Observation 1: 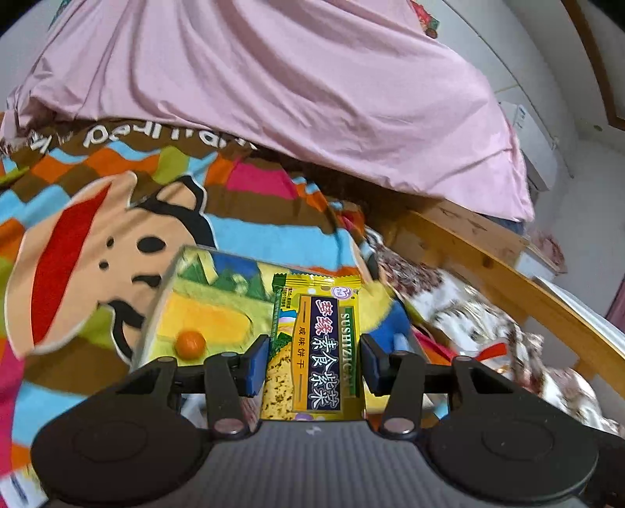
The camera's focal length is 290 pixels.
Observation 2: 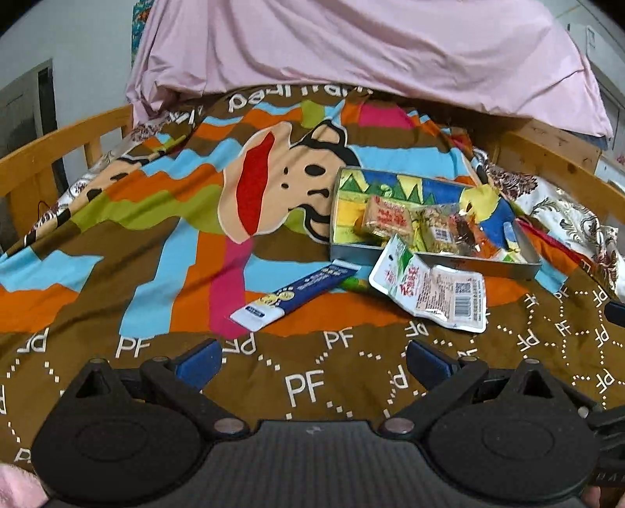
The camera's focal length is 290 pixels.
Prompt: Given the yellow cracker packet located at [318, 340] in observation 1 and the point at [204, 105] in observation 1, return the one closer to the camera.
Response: It looks like the yellow cracker packet located at [318, 340] in observation 1 is nearer.

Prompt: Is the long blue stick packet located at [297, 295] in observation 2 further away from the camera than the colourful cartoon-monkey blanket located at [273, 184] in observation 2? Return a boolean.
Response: false

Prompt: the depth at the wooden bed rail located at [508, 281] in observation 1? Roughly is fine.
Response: The wooden bed rail located at [508, 281] in observation 1 sits about 480 millimeters away.

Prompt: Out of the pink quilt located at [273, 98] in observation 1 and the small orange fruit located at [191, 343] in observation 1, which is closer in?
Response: The small orange fruit sits closer.

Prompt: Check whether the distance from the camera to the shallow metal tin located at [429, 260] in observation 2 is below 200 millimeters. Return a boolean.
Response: false

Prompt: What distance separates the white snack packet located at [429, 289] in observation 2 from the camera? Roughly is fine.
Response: Approximately 330 millimeters.

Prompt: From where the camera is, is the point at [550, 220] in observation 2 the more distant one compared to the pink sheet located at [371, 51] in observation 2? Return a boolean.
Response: false

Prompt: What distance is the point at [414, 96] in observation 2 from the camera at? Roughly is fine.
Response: The point at [414, 96] in observation 2 sits about 649 millimeters away.

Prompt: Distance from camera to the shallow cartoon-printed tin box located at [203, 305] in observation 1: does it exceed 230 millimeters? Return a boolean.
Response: true

